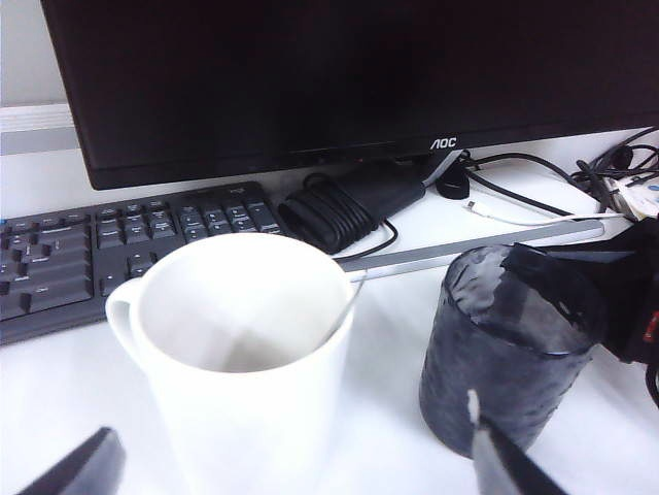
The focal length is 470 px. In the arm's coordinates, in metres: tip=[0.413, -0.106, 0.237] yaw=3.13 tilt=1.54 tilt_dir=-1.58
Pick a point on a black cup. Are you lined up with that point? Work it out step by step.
Black cup: at (505, 356)
Where the gripper would land, going straight down: below the image
Error right in the image ≈ 0.083 m
Error up in the image ≈ 0.089 m
Image right, in the arm's axes = (cos(yaw), sin(yaw)) = (cos(3.13), sin(3.13)) = (-1.000, 0.012)
Image up, in the arm's axes = (-sin(yaw), cos(yaw)) = (-0.012, -1.000)
Move = error right × image right + error up × image up = 0.083 × (-1.000, 0.012) + 0.089 × (-0.012, -1.000) = (-0.084, -0.088) m
Target = tip + move = (0.413, -0.106) + (-0.084, -0.088) = (0.329, -0.194) m
Distance to move = √((-0.084)² + (-0.088)²) = 0.122 m
Lined up (within 0.02 m)? 0.122 ≥ 0.02, so no
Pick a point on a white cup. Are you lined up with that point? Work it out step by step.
White cup: at (242, 356)
Where the gripper would land, going straight down: below the image
Error right in the image ≈ -0.037 m
Error up in the image ≈ 0.117 m
Image right, in the arm's axes = (cos(yaw), sin(yaw)) = (cos(3.13), sin(3.13)) = (-1.000, 0.012)
Image up, in the arm's axes = (-sin(yaw), cos(yaw)) = (-0.012, -1.000)
Move = error right × image right + error up × image up = -0.037 × (-1.000, 0.012) + 0.117 × (-0.012, -1.000) = (0.036, -0.117) m
Target = tip + move = (0.413, -0.106) + (0.036, -0.117) = (0.449, -0.223) m
Distance to move = √(0.036² + (-0.117)²) = 0.122 m
Lined up (within 0.02 m)? 0.122 ≥ 0.02, so no
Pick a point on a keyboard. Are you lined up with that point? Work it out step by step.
Keyboard: at (125, 242)
Where the gripper would land, going straight down: below the image
Error right in the image ≈ -0.156 m
Error up in the image ≈ 0.255 m
Image right, in the arm's axes = (cos(yaw), sin(yaw)) = (cos(3.13), sin(3.13)) = (-1.000, 0.012)
Image up, in the arm's axes = (-sin(yaw), cos(yaw)) = (-0.012, -1.000)
Move = error right × image right + error up × image up = -0.156 × (-1.000, 0.012) + 0.255 × (-0.012, -1.000) = (0.153, -0.257) m
Target = tip + move = (0.413, -0.106) + (0.153, -0.257) = (0.566, -0.363) m
Distance to move = √(0.153² + (-0.257)²) = 0.299 m
Lined up (within 0.02 m)? 0.299 ≥ 0.02, so no
